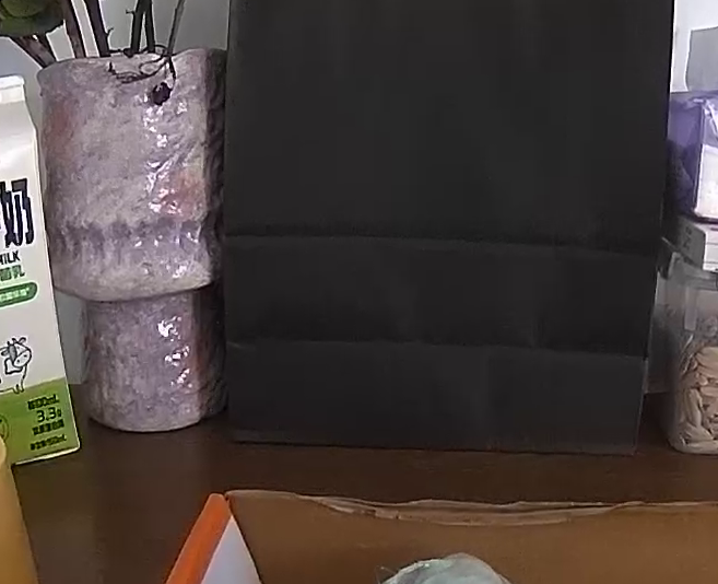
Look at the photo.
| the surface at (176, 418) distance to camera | 520 mm. |
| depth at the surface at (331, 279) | 480 mm. |
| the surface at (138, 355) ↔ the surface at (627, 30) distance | 351 mm. |
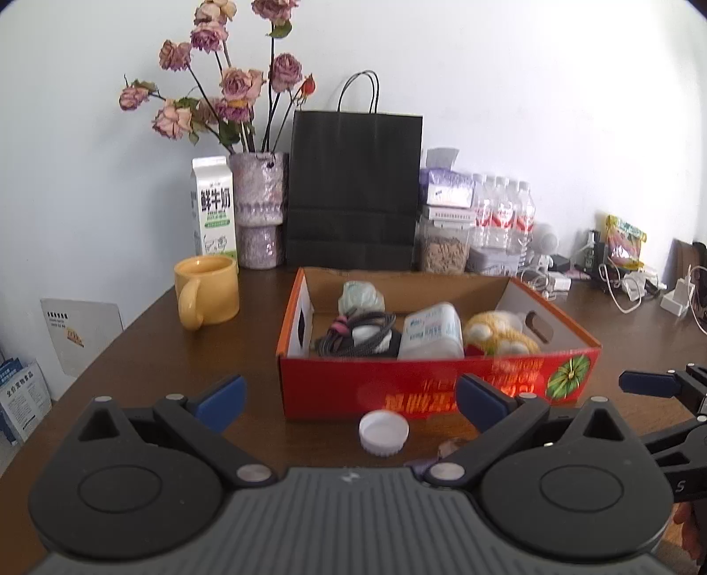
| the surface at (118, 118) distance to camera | 611 mm. |
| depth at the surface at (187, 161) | 675 mm. |
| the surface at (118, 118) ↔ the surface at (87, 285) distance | 509 mm. |
